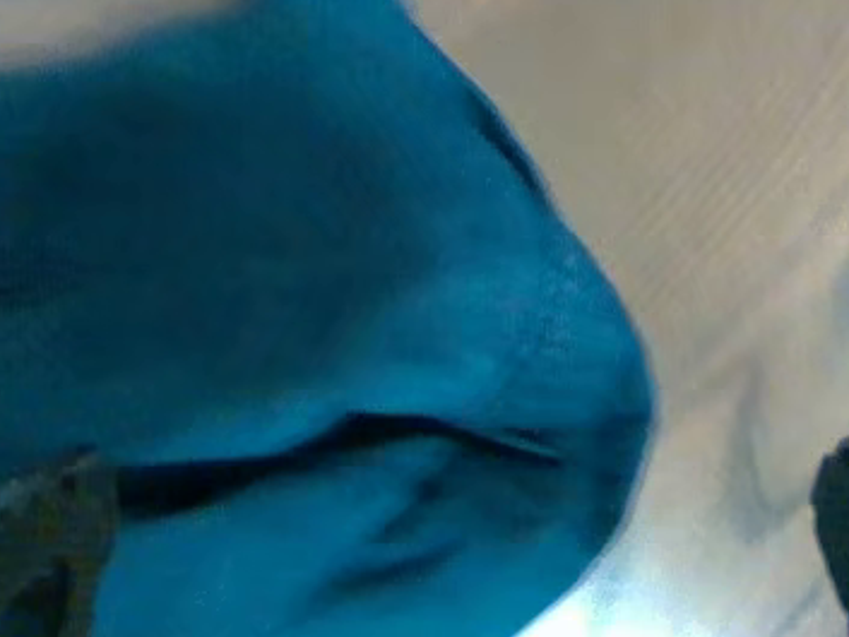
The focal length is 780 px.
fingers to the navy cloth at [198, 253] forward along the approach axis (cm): 16.7
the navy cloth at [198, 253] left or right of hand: left
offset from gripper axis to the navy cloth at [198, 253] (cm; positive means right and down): -9.4, 6.2
